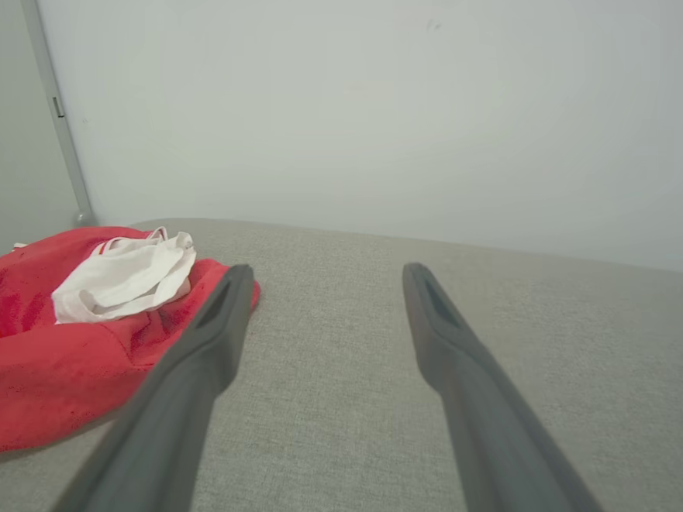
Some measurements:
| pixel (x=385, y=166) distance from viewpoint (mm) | 649 |
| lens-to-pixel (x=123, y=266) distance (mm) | 295 |
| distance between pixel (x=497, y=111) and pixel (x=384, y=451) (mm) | 536 |
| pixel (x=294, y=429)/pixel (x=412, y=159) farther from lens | pixel (x=412, y=159) |
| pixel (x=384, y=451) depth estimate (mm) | 225 |
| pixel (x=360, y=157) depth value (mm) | 649 |
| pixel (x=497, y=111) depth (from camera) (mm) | 577 |
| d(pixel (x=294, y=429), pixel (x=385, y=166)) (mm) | 501 |
